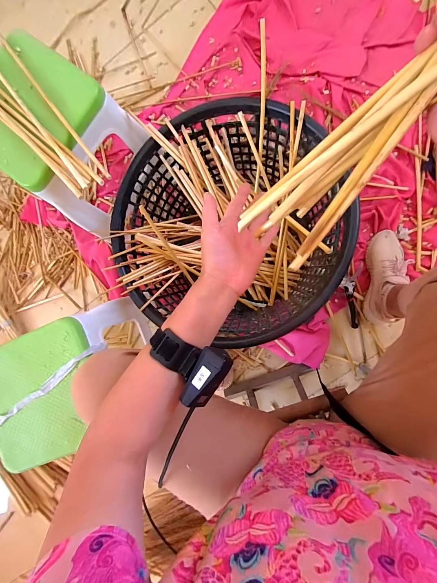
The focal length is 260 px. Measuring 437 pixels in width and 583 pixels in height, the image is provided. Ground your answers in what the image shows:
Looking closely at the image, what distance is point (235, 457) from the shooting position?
0.396 metres

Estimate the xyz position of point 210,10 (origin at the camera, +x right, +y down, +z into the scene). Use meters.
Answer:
(-0.023, -0.839, 0.772)

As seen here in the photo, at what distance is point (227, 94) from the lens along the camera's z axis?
0.768 meters

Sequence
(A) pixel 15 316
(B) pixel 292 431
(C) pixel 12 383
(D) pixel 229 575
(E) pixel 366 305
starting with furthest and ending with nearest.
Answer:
1. (A) pixel 15 316
2. (E) pixel 366 305
3. (C) pixel 12 383
4. (B) pixel 292 431
5. (D) pixel 229 575

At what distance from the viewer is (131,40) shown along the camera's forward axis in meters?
0.809

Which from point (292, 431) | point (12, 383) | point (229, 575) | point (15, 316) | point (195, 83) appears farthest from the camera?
point (15, 316)

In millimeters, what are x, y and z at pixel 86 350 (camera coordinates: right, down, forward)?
(-241, 109, 474)

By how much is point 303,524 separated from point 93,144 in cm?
62.3

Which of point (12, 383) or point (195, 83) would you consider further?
point (195, 83)

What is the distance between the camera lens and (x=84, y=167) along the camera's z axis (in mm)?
459

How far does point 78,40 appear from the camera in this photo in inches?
32.76

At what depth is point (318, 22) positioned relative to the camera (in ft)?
2.357

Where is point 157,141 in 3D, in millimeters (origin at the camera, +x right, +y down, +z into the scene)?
(-131, -324, 559)

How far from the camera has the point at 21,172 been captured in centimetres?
47.6

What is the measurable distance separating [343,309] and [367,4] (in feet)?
2.691

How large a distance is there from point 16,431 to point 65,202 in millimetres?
458

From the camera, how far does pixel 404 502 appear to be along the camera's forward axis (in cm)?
21.4

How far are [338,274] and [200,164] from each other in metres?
0.378

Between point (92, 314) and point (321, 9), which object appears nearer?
point (92, 314)

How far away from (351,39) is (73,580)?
112.0cm

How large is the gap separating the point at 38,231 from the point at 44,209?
0.248 ft

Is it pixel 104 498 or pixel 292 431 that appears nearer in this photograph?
pixel 104 498

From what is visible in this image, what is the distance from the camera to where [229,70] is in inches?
30.01
